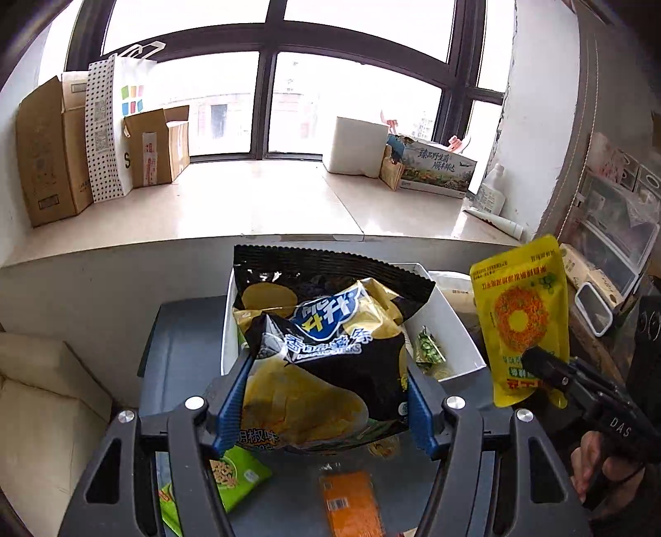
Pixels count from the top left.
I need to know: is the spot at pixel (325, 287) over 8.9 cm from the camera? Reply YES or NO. YES
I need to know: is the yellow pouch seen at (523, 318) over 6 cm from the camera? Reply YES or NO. YES
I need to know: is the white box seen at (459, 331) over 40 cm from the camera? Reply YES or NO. NO
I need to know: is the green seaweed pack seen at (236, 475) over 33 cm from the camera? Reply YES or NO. NO
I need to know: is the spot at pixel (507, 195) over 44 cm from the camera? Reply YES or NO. YES
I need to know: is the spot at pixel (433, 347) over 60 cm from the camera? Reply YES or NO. NO
